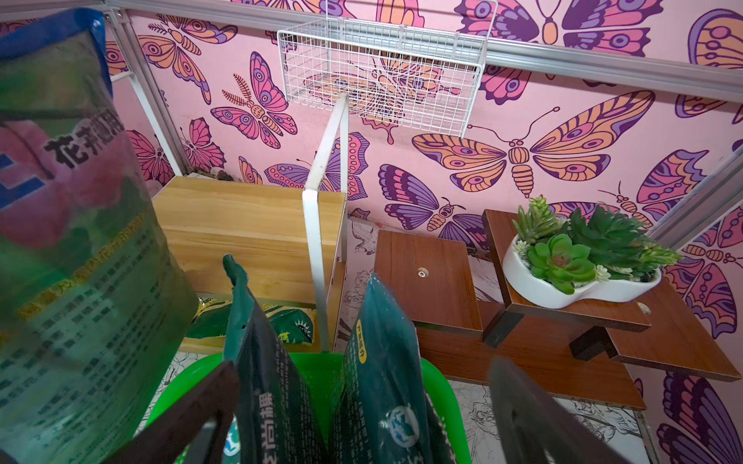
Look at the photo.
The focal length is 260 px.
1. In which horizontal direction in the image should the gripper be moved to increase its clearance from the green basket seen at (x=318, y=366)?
right
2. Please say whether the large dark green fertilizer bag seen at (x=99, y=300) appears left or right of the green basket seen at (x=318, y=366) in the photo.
left
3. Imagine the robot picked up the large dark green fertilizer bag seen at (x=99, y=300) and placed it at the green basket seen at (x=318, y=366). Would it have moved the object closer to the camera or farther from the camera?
farther
